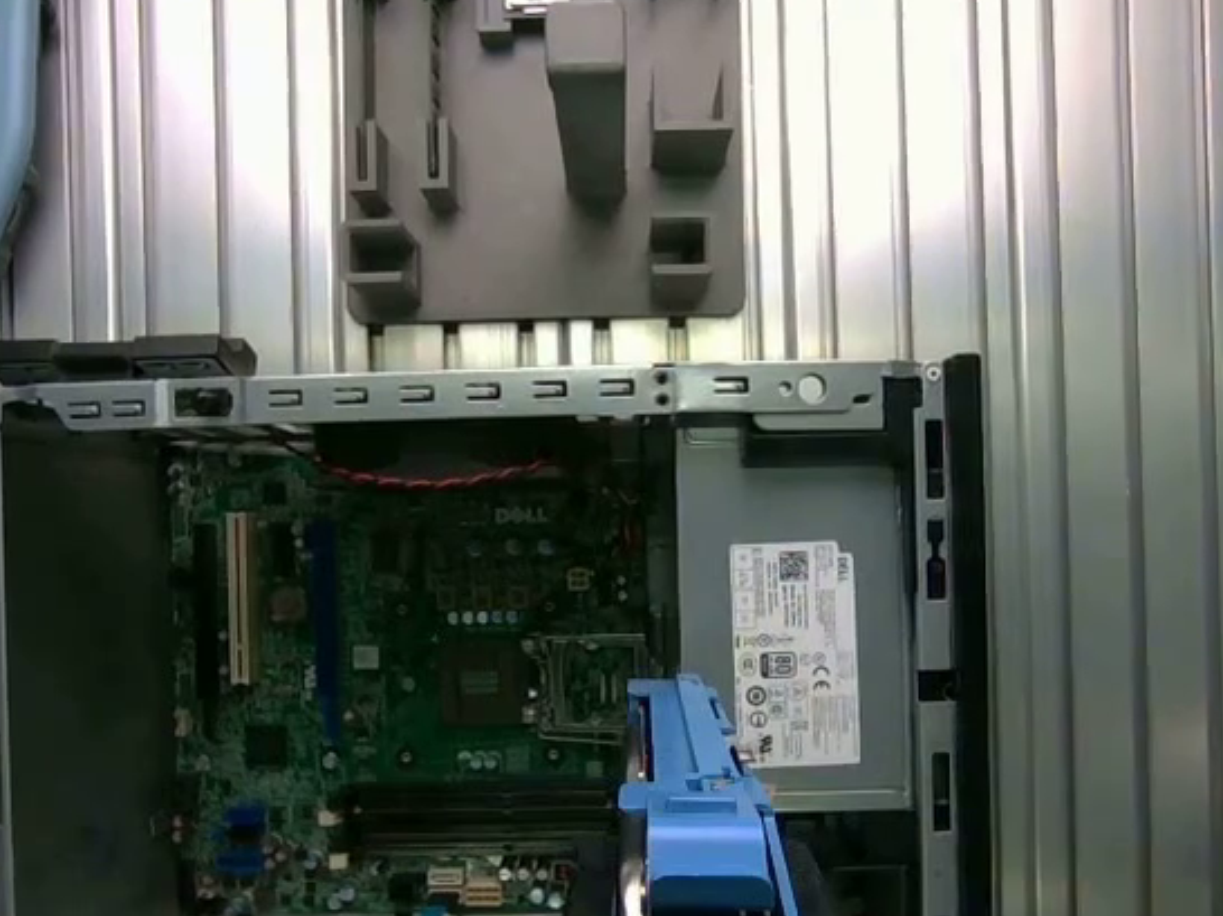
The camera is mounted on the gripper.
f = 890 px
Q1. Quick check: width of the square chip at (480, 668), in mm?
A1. 42mm

